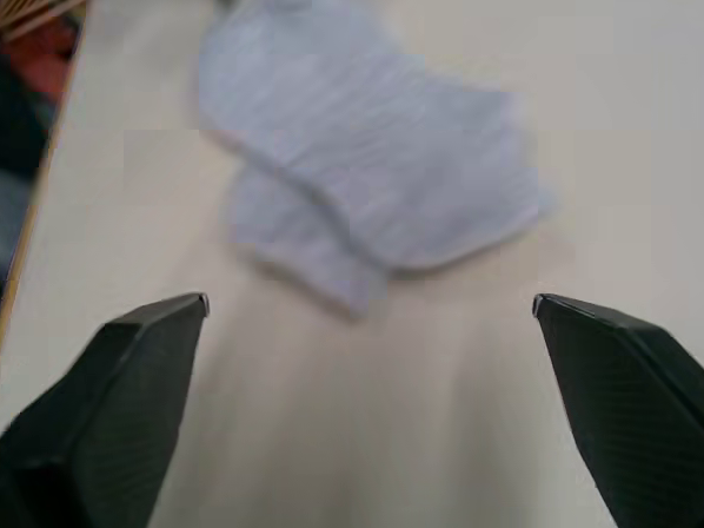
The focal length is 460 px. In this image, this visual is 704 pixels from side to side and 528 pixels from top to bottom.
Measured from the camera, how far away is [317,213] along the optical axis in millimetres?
176

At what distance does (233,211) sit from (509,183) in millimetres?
107

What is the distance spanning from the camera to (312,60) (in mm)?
230

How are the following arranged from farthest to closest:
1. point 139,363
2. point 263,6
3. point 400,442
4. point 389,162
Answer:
1. point 263,6
2. point 389,162
3. point 400,442
4. point 139,363

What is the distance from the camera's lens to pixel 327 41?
0.775ft

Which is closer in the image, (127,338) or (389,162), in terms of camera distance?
(127,338)

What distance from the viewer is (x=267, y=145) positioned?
0.202 metres

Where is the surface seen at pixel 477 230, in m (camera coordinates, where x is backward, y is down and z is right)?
(-0.161, -0.012, 0.044)

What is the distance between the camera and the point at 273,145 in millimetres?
201

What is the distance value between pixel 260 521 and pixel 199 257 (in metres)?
0.095

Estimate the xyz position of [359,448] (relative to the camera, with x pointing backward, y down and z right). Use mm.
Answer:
(-130, 52, 2)

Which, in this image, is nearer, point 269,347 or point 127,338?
point 127,338

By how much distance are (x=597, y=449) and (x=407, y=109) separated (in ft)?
0.517

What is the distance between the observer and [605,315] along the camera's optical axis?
0.267 feet

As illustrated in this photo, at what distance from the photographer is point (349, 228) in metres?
0.170

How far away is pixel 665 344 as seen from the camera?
2.72 inches

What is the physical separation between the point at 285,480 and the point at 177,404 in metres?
0.054

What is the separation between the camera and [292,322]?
0.503ft

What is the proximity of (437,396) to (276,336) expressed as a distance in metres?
0.055

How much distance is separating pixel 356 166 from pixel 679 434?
14.6cm

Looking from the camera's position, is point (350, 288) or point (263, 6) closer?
point (350, 288)

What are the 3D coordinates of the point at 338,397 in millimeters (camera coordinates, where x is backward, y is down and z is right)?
(-138, 40, -4)

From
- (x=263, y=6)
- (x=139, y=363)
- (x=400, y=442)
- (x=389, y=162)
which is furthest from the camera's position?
(x=263, y=6)
